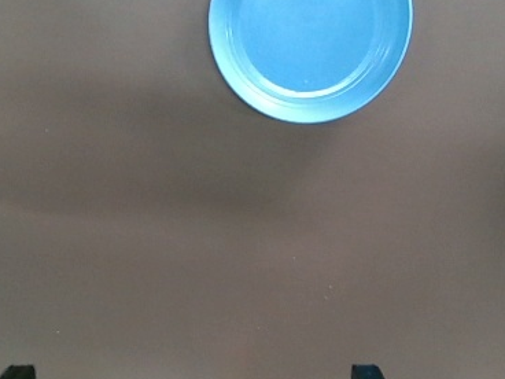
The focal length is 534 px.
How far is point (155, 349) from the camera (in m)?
0.679
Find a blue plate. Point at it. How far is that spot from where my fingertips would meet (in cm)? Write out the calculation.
Where the fingertips would meet: at (196, 375), depth ~ 16.4 cm
Blue plate: at (310, 20), depth ~ 53.8 cm
Forward = object depth - fingertip depth = 53.8 - 16.4 = 37.4 cm
Right of the fingertips ~ 9.2 cm
Down from the fingertips ~ -21.9 cm
Distance = sqrt(forward**2 + right**2 + down**2) = sqrt(37.4**2 + 9.2**2 + (-21.9)**2) = 44.3 cm
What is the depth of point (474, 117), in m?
0.578
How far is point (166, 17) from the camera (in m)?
0.543
